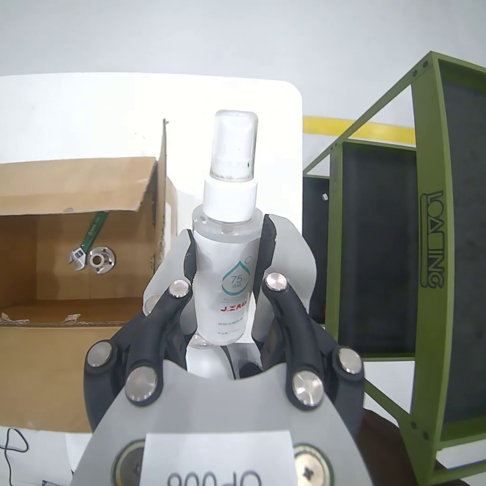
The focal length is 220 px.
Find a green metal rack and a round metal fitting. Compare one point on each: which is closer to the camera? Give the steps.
Green metal rack: pixel (427, 230), depth ≈ 34.5 cm
Round metal fitting: pixel (103, 259), depth ≈ 45.0 cm
Compare the depths: 34.5 < 45.0
Closer to the camera: green metal rack
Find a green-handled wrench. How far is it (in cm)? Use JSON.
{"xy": [91, 240], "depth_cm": 45.9}
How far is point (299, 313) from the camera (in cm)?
7.7
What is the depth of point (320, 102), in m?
1.135
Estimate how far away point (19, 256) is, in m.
0.416
